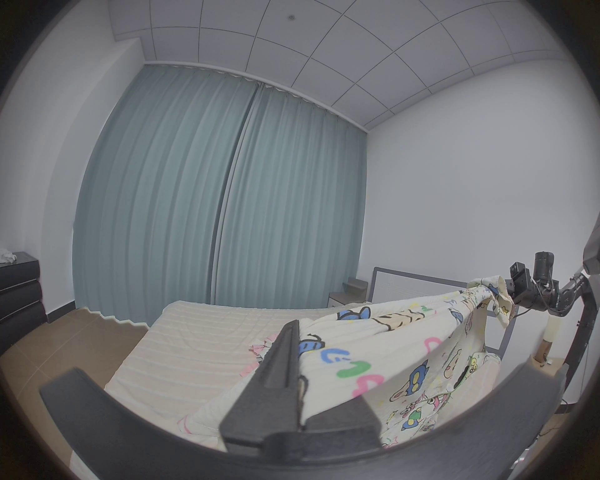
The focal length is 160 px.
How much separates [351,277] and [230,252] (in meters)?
1.54

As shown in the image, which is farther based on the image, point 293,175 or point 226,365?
point 293,175

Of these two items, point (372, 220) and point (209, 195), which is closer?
point (209, 195)

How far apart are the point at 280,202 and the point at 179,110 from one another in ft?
4.91

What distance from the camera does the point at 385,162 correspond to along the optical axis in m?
1.84

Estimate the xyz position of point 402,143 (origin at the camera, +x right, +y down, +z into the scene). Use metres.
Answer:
(1.261, -1.170, 1.580)

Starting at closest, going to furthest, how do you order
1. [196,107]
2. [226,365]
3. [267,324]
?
[226,365] → [267,324] → [196,107]

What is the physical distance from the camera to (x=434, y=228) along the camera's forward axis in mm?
1213

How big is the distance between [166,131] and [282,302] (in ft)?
7.03

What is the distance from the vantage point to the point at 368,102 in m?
1.62

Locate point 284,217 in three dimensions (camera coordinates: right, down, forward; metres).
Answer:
(-0.148, -0.234, 1.670)

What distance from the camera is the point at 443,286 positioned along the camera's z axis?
3.379ft

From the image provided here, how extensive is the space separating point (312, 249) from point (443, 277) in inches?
51.77

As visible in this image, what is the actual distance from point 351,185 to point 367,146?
2.659 ft

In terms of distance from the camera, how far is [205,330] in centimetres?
80.1

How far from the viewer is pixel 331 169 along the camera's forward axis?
6.251 ft

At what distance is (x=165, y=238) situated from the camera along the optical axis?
1.21m

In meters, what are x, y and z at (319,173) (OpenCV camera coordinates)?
(0.246, -0.782, 1.834)

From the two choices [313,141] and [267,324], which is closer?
[267,324]

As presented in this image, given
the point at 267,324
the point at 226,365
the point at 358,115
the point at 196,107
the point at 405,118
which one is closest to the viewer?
the point at 226,365

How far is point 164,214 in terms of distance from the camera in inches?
47.06

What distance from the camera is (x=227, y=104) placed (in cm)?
134.8

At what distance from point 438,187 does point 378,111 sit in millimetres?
1402
